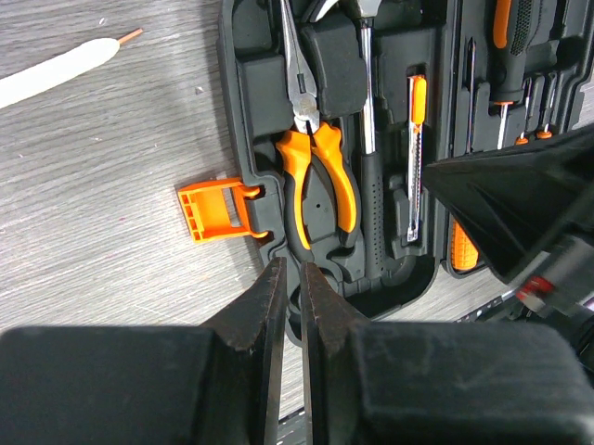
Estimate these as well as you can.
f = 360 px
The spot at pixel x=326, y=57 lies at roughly 20 cm from the camera.
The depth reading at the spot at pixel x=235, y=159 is 20 cm.
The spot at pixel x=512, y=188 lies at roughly 17 cm from the camera.
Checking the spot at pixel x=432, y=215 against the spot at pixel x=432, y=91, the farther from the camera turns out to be the spot at pixel x=432, y=215.
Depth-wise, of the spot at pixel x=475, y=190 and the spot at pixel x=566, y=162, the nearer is the spot at pixel x=566, y=162.
